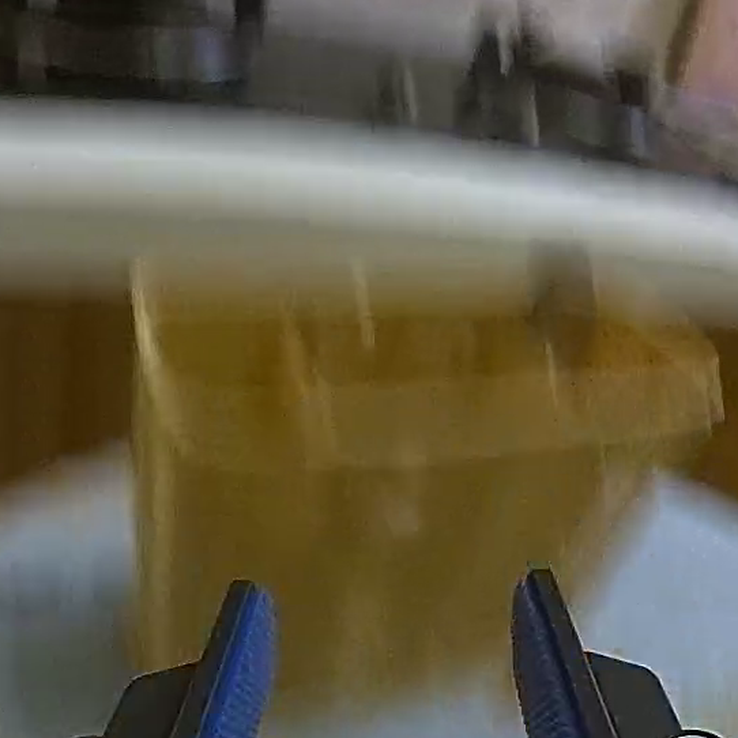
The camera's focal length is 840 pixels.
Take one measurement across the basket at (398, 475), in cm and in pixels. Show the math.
Real size ≈ 14.4 cm
Edge pixels: (423, 687), (428, 299)
Size in pixels = √((428 − 423)² + (687 − 299)²) = 388 px
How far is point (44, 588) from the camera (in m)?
0.31
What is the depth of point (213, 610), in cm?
24.0
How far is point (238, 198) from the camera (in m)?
0.39
